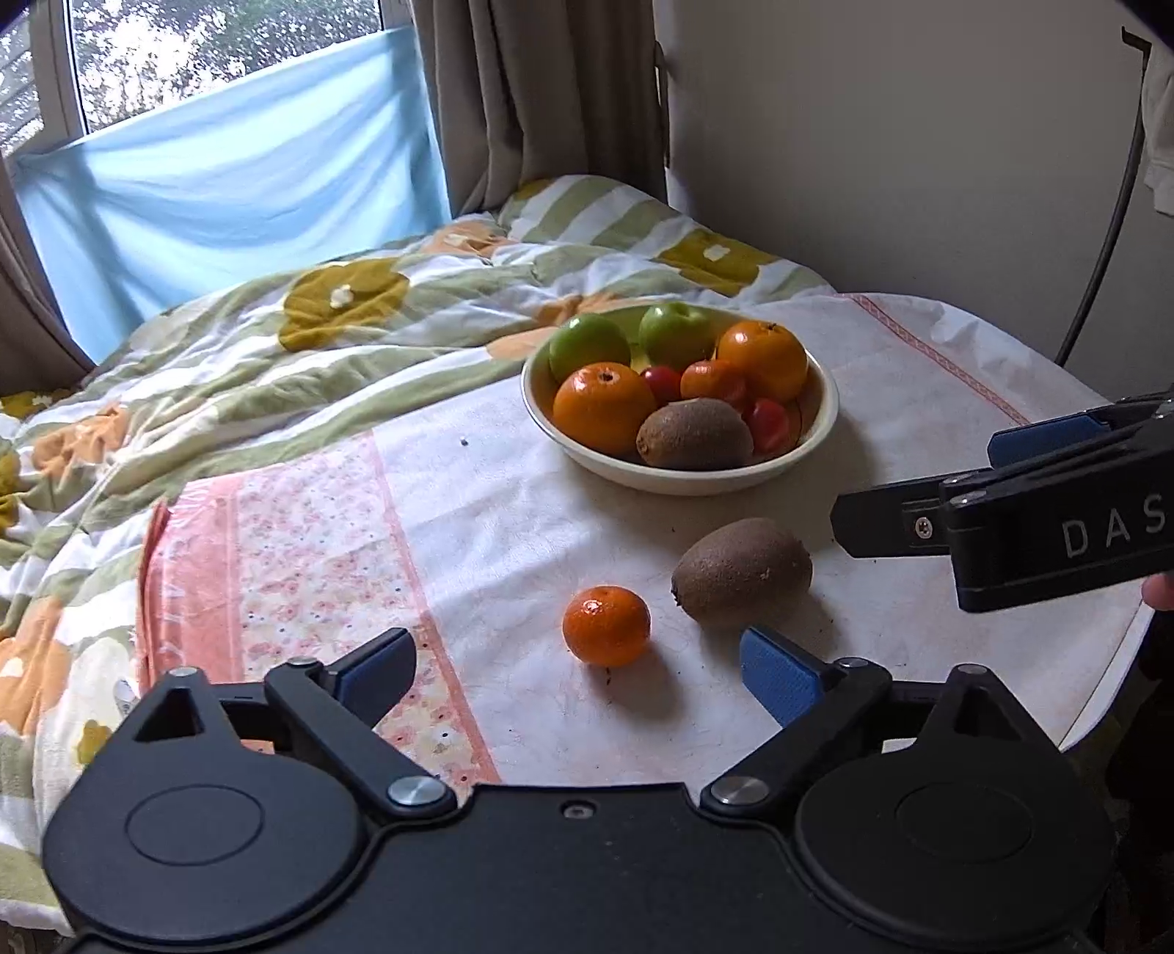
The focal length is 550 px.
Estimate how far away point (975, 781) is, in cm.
5.3
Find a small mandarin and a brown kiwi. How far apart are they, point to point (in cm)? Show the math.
Small mandarin: at (607, 626), depth ≈ 22.1 cm
Brown kiwi: at (742, 571), depth ≈ 22.7 cm
Offset in the image plane ≈ 6.2 cm
Depth offset = 22.7 − 22.1 = 0.6 cm
Distance = √(offset in the image plane² + depth offset²) = √(6.2² + 0.6²) = 6.2 cm
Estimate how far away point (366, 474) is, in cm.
33.8
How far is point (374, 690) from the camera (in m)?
0.113
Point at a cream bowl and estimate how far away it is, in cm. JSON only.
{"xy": [683, 481], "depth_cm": 26.7}
